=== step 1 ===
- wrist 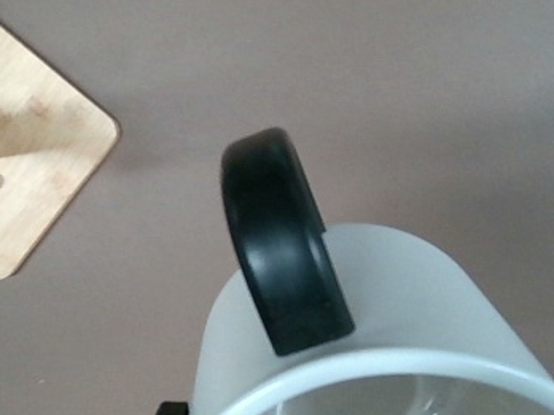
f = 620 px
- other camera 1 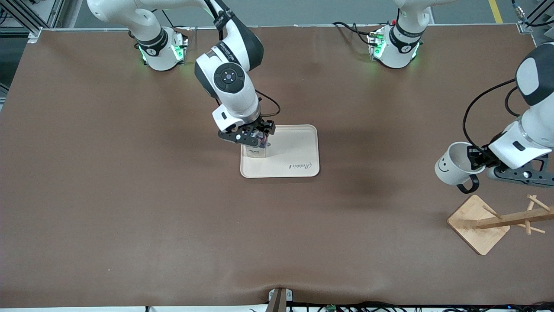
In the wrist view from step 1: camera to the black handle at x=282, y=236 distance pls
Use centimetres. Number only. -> 11.3
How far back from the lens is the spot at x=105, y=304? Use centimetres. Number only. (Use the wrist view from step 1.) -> 48.4
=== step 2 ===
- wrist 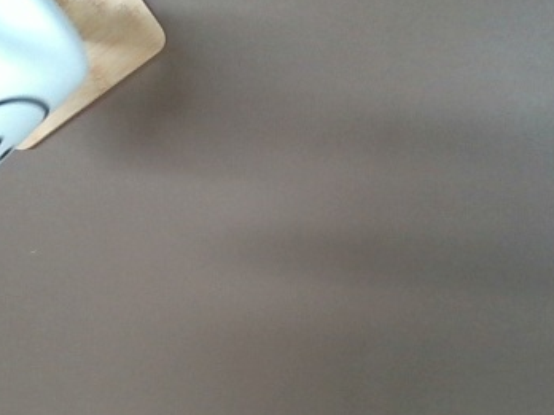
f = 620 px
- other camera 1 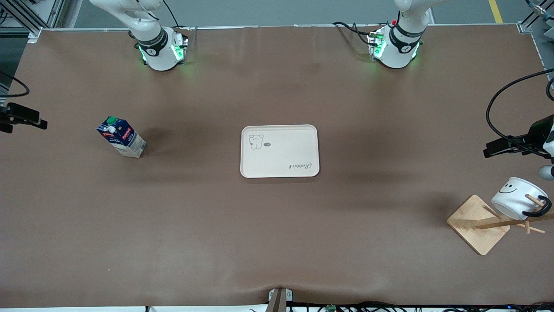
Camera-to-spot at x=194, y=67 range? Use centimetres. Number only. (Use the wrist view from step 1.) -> 46.8
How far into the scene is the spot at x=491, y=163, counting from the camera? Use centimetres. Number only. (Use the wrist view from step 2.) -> 54.3
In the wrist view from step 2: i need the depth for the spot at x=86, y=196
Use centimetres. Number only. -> 52.4
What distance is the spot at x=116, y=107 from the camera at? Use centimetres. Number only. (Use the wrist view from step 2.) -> 51.2
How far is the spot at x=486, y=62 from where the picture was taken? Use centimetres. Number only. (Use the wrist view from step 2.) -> 52.7
